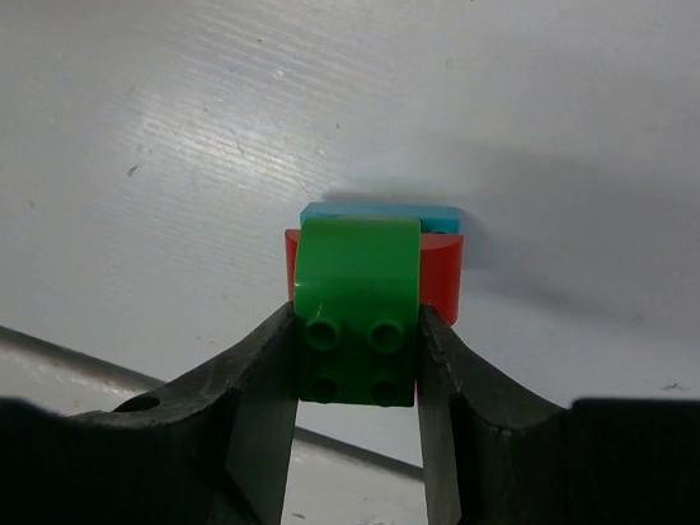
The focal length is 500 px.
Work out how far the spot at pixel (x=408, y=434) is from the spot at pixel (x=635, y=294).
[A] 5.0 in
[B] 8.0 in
[A]
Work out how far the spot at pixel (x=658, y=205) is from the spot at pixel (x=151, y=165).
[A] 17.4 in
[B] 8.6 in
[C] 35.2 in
[B]
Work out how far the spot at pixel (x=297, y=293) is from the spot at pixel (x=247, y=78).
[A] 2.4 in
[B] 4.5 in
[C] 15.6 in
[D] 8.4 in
[B]
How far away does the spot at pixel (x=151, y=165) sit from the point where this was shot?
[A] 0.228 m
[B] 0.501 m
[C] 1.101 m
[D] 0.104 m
[A]
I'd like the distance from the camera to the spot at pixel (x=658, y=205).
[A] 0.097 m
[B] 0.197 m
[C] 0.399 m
[B]
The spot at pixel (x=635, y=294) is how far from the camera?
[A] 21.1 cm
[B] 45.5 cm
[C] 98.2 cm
[A]
